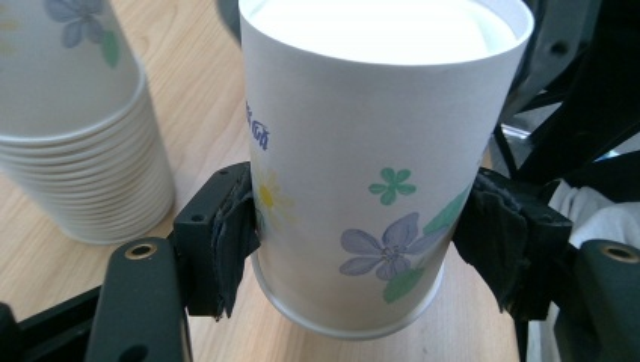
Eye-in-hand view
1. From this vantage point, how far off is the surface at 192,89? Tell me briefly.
Measured from the camera, the surface at 192,89 is 287mm away.
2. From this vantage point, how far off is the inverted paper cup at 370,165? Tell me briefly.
Measured from the camera, the inverted paper cup at 370,165 is 61mm away.
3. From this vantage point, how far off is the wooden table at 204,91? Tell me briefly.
Measured from the camera, the wooden table at 204,91 is 289mm away.
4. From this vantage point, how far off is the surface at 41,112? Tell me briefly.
Measured from the camera, the surface at 41,112 is 119mm away.
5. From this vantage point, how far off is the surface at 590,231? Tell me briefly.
Measured from the camera, the surface at 590,231 is 251mm away.
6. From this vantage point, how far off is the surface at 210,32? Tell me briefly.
Measured from the camera, the surface at 210,32 is 339mm away.
